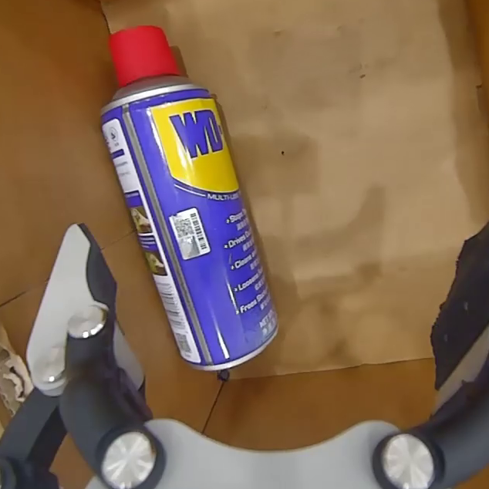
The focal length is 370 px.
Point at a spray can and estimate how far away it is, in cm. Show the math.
Position in the image: (187, 216)
Edges: (129, 28), (242, 363)
Span in pixels = sqrt((242 - 129)**2 + (363 - 28)**2) = 354 px
True span ~ 19.7 cm
Distance = focal length * true span / span in pixels = 370 * 19.7 / 354 = 20.6 cm
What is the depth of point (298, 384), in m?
0.27
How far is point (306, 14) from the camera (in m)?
0.22
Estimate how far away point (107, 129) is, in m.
0.19
